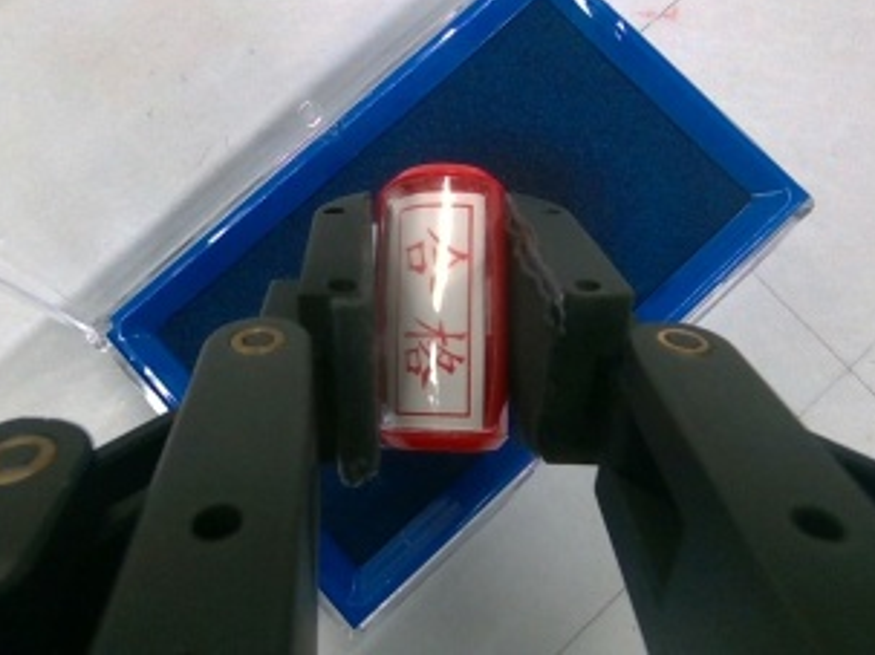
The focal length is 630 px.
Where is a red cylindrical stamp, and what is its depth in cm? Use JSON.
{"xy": [440, 206], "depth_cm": 10.4}
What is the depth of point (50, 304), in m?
0.152
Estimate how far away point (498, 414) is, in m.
0.103
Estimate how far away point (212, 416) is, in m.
0.066
